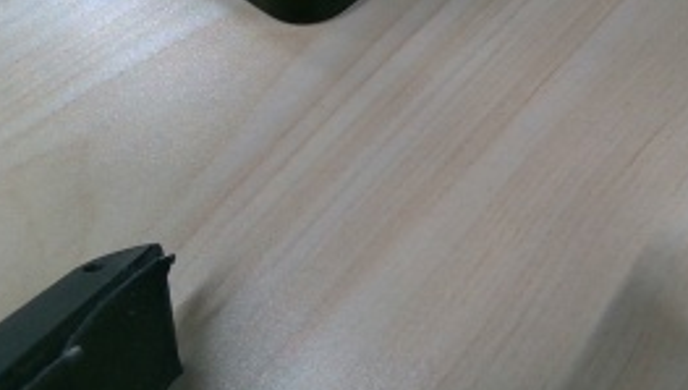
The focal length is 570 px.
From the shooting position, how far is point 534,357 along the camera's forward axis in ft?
0.313

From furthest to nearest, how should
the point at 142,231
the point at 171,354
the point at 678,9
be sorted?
1. the point at 678,9
2. the point at 142,231
3. the point at 171,354

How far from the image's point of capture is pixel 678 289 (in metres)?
0.100

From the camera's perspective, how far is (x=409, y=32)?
13.4 centimetres

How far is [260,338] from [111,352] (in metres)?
0.034

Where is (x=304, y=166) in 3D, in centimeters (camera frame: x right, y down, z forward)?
(-0.8, -0.6, 11.8)

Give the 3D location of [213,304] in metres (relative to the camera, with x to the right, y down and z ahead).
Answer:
(-0.023, 0.020, 0.104)

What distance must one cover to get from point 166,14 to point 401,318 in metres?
0.092

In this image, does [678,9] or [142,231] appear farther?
[678,9]

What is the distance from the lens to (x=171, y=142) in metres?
0.122

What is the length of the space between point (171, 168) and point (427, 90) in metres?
0.057

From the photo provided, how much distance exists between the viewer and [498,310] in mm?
100

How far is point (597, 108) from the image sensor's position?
12.0cm

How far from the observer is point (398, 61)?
0.425 feet

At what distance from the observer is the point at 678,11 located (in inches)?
5.22

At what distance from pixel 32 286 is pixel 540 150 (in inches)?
4.00

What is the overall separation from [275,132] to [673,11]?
99 millimetres

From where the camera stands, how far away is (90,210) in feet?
0.379

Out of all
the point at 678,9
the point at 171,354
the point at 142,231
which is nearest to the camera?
the point at 171,354

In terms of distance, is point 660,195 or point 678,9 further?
point 678,9

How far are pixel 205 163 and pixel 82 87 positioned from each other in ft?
0.117

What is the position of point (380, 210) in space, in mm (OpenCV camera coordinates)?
(7, 3, 111)

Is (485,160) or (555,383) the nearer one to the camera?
(555,383)
